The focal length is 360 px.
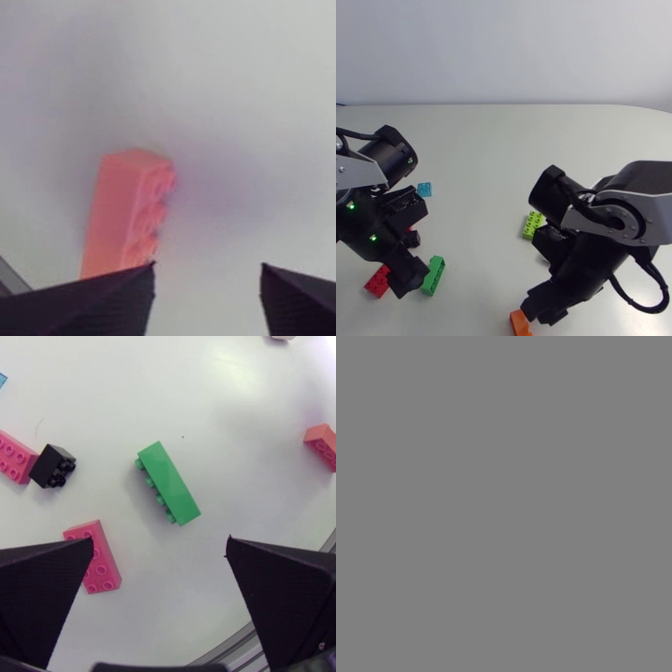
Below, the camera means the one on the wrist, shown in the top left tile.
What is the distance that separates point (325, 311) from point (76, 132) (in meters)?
0.145

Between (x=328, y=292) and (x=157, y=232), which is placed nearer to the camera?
(x=328, y=292)

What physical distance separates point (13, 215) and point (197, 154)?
0.125m

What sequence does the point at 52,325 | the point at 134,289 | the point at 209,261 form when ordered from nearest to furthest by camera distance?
the point at 52,325 < the point at 134,289 < the point at 209,261

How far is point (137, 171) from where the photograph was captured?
13.3 centimetres

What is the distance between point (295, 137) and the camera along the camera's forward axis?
0.138m

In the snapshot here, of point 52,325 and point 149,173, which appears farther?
point 149,173

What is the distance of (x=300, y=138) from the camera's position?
0.137 metres

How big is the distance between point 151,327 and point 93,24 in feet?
0.522

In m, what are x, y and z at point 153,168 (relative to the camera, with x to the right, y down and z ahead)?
(-0.006, 0.000, 0.138)

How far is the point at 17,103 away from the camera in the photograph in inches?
7.61

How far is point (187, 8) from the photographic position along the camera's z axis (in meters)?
0.149

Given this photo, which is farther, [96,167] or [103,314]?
[96,167]

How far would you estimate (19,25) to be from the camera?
18.8cm

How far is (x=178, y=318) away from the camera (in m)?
0.170

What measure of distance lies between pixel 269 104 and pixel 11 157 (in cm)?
14.9

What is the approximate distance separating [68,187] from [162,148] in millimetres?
59

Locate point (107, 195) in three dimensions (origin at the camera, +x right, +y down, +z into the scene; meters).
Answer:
(-0.024, 0.011, 0.139)

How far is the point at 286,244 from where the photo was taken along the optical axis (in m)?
0.145

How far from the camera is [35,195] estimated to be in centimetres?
19.6

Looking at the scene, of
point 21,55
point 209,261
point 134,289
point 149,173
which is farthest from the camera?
point 21,55

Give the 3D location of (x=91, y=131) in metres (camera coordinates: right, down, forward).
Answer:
(-0.038, -0.018, 0.175)

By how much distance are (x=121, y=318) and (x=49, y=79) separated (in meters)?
0.132
